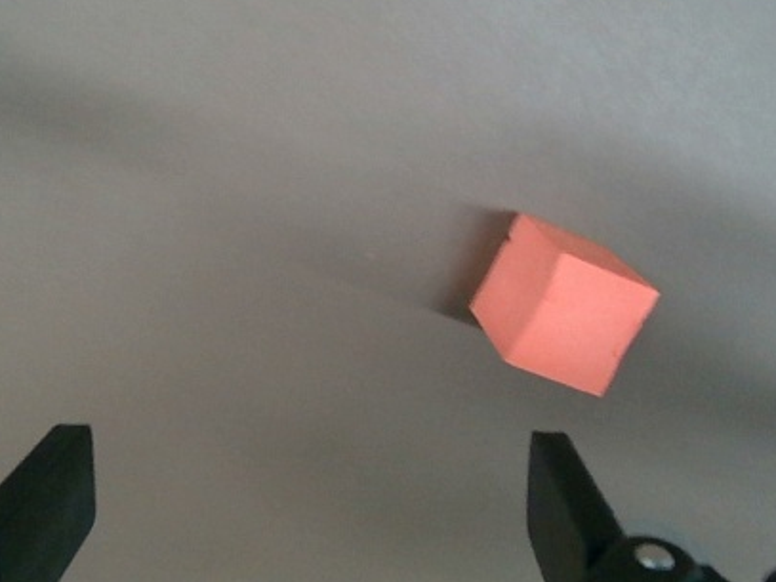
Find the left/right offset of the pinkish-red block seen at (x=563, y=308) relative to the tips of the gripper. I need it in mm. Just the number. Positive means right.
+107
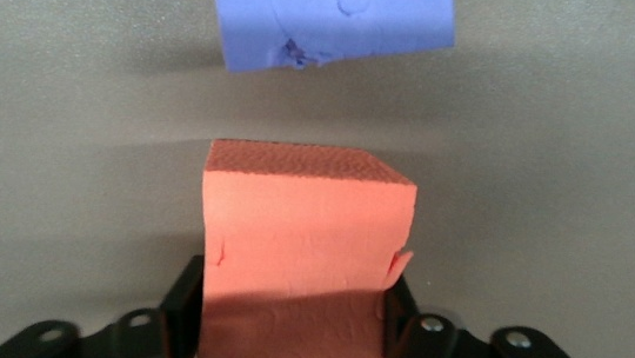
Find the left/right offset of the orange block seen at (x=308, y=221) relative to the tips of the gripper. I need it in mm. Just the number. Count right as positive.
+6
